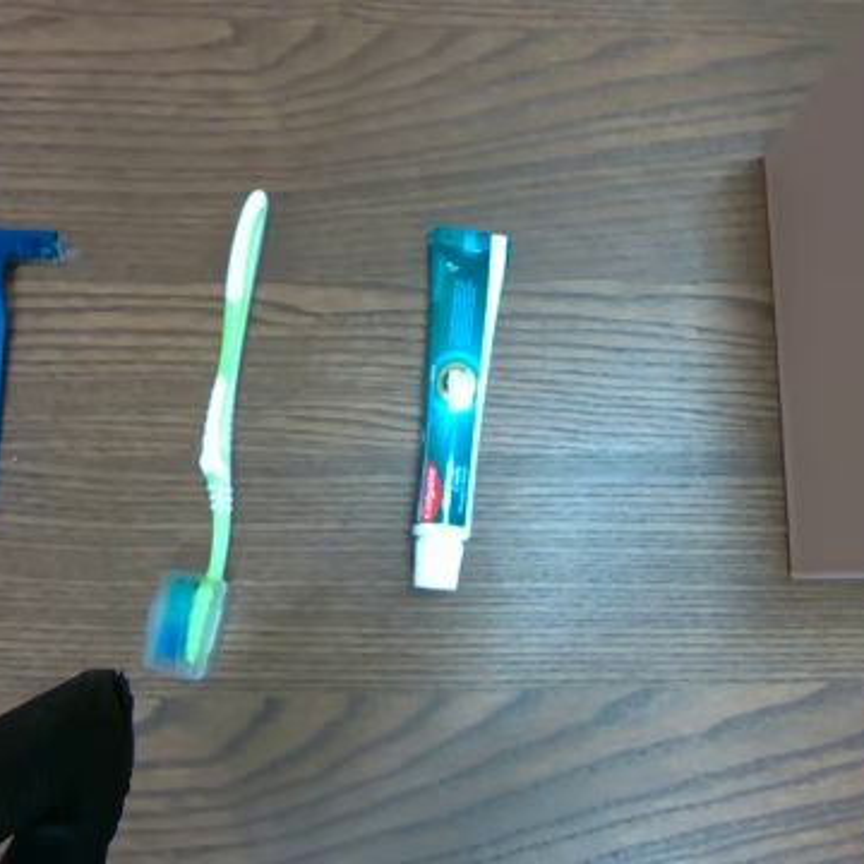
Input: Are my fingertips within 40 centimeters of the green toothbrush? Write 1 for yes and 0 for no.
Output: 1
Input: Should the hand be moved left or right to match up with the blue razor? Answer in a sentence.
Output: Horizontally, the blue razor is offset from the gripper to the left.
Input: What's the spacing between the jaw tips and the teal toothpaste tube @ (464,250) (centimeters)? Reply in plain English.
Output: Distance from the fingertips to the teal toothpaste tube: 24.7 centimeters.
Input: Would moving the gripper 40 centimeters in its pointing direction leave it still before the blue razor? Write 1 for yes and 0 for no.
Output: 0
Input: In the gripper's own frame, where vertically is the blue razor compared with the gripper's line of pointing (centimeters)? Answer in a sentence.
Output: In end-effector coordinates, the vertical delta from the gripper's pointing axis to the blue razor is 0.5 centimeters up.
